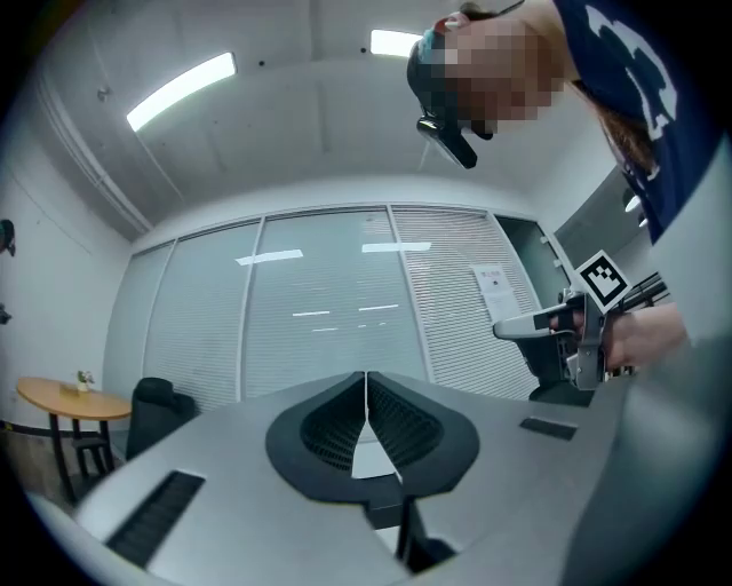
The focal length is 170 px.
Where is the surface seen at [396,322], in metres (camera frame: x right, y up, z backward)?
(0.189, -0.190, -1.014)

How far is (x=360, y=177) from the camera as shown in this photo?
63.61 inches

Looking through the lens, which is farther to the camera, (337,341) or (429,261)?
(429,261)

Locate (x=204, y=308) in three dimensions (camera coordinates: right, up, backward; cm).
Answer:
(-116.6, -13.0, -98.5)

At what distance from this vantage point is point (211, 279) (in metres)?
1.080

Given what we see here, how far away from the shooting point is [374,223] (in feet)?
4.386

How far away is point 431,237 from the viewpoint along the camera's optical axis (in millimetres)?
1308

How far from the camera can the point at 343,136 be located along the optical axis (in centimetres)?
172.3

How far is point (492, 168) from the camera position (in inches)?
76.57

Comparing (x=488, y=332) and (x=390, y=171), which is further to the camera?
(x=390, y=171)

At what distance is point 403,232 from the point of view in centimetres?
130.8

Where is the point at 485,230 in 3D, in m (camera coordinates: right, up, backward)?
(1.146, 0.570, -1.396)

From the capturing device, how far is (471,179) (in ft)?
5.801

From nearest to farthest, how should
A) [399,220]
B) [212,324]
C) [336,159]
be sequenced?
[212,324], [399,220], [336,159]

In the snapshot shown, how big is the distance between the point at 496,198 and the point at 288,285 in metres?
2.431

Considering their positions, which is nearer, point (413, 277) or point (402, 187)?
point (413, 277)

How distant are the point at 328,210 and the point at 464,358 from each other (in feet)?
4.894

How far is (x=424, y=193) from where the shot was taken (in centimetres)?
154.9

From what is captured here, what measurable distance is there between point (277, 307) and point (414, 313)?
85.9 centimetres

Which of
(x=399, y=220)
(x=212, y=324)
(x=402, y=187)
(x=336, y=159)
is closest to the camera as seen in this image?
(x=212, y=324)

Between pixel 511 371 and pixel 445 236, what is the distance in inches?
44.42

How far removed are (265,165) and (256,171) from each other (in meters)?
0.154

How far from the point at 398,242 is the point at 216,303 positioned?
4.616 feet
